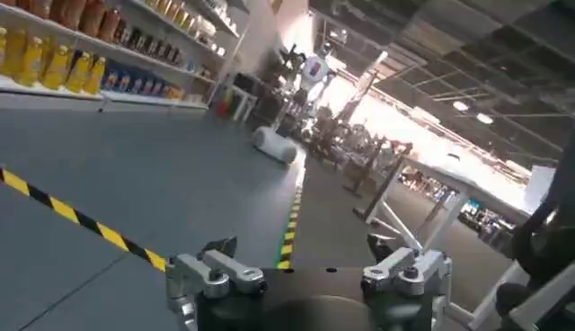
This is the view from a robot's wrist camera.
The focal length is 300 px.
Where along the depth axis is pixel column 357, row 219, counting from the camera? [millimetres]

3140 mm

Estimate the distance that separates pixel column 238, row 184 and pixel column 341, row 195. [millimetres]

2049 mm

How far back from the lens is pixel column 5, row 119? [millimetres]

1336 mm

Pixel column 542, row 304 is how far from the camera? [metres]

0.571 m

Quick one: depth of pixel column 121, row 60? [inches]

93.3 in

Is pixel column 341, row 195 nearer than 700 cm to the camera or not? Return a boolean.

true

